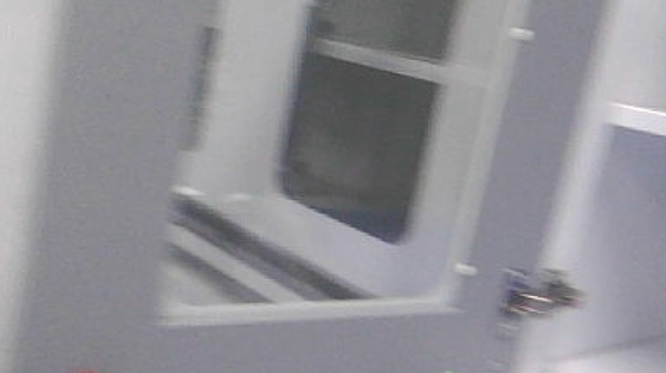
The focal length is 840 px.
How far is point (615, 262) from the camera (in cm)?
91.6
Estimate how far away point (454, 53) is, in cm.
61.8
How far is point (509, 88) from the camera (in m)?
0.643
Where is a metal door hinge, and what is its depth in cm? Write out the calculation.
Pixel: (535, 293)
Edge pixels: (542, 315), (543, 270)
Size in pixels = sqrt((543 - 542)**2 + (315 - 270)**2) = 45 px
True size ~ 3.9 cm
Depth = focal length * true size / size in pixels = 840 * 3.9 / 45 = 72.8 cm
